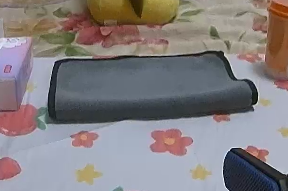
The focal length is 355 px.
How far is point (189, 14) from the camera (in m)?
0.94
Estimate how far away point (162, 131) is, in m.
0.45
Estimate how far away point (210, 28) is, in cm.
83.5
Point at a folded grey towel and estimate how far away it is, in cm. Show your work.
Location: (147, 86)
Edge pixels: (48, 92), (252, 82)
Span in the image = √((252 - 48)² + (92 - 82)²) = 204 px
Actual span ≈ 29.8 cm
Distance = focal length · actual span / span in the image = 355 · 29.8 / 204 = 51.9 cm
